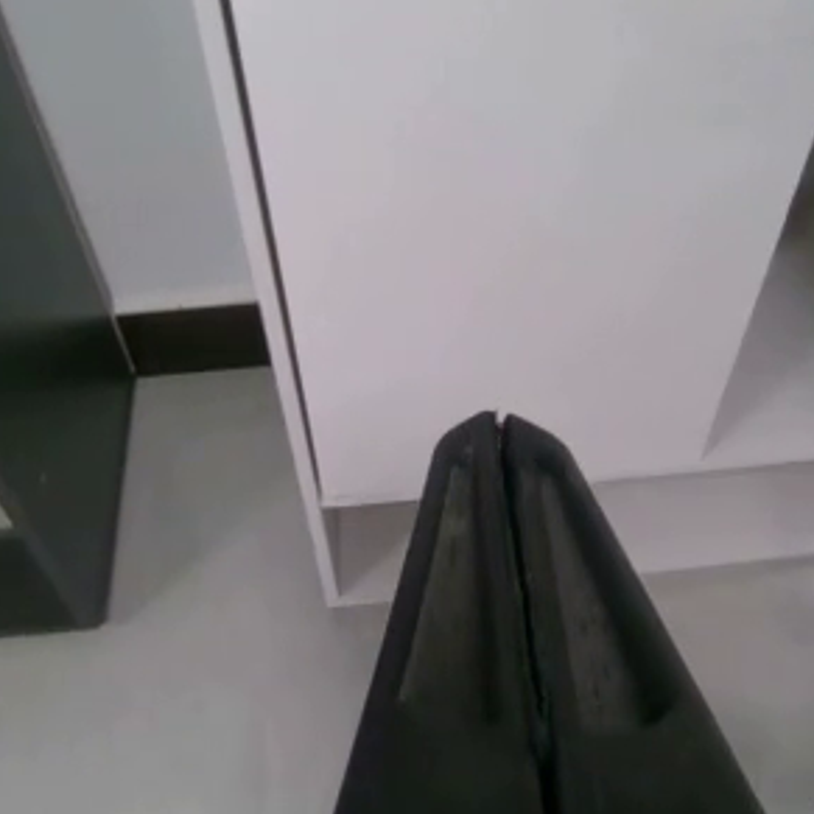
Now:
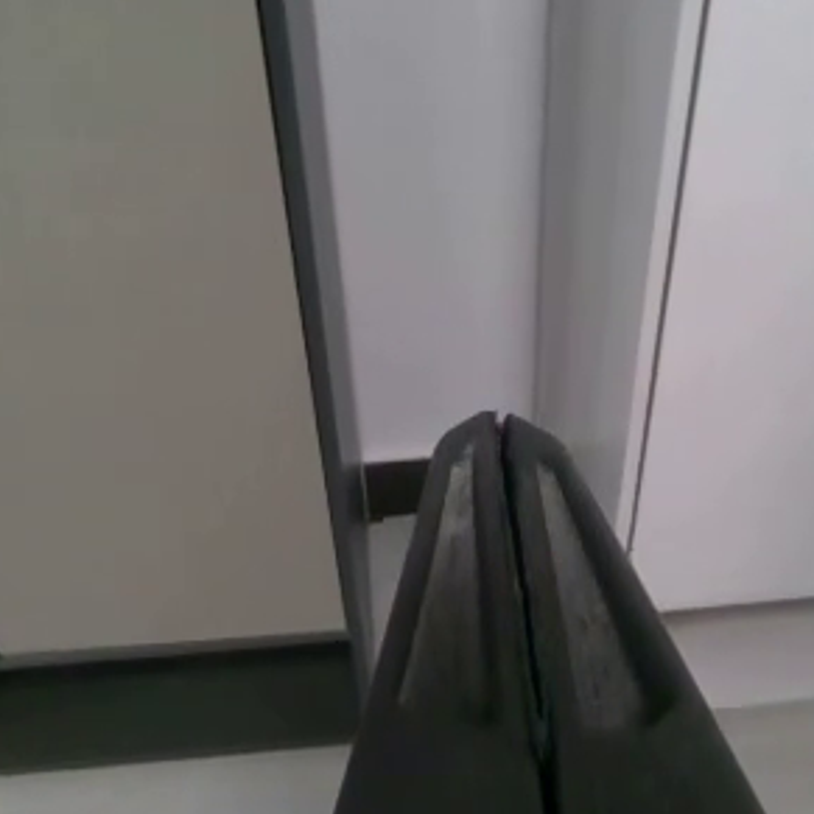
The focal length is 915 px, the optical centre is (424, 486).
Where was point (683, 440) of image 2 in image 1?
[335, 326]
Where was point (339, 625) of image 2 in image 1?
[1, 522]
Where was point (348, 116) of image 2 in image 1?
out of view
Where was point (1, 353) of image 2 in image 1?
out of view
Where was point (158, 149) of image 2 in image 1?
out of view
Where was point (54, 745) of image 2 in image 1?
out of view
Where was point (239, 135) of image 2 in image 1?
out of view
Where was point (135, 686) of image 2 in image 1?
out of view
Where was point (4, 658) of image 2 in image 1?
out of view
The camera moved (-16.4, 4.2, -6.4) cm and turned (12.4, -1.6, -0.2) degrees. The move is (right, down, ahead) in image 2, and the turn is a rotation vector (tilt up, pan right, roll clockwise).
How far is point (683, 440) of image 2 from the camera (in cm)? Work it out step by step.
Match in image 1: (335, 326)
Lens distortion: small
With the camera's turn undone = (335, 326) rotated by (-12.4, 1.6, 0.2) degrees = (362, 526)
Disparity in x = 362 - 683 = -321 px
Pixels from centre = 362 - 424 = -62 px
Depth = (focal length * move right - pixels from centre * move ahead) / disparity = (915 * (-16.4) - (-62) * (-6.4)) / (-321) = (-15006 - 396.8) / (-321) = -15402.8 / (-321) = 48.0 cm
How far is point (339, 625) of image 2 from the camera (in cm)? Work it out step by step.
Match in image 1: (1, 522)
Lens distortion: small
With the camera's turn undone = (1, 522) rotated by (-12.4, 1.6, 0.2) degrees = (18, 722)
Disparity in x = 18 - 339 = -321 px
Pixels from centre = 18 - 424 = -406 px
Depth = (focal length * move right - pixels from centre * move ahead) / disparity = (915 * (-16.4) - (-406) * (-6.4)) / (-321) = (-15006 - 2598.4) / (-321) = -17604.4 / (-321) = 54.8 cm
